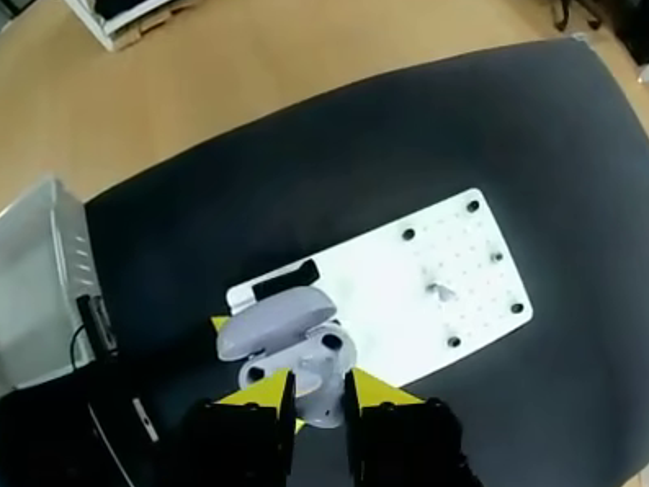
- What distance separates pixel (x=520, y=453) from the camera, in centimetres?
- 29.9 centimetres.
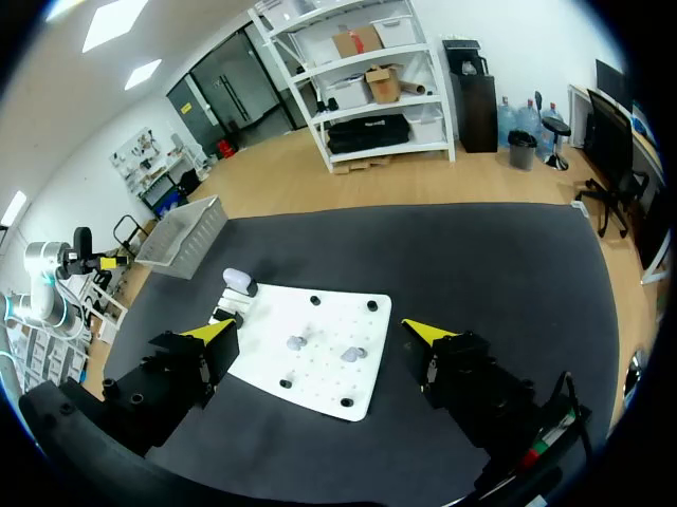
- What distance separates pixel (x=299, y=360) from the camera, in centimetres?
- 25.5 centimetres.
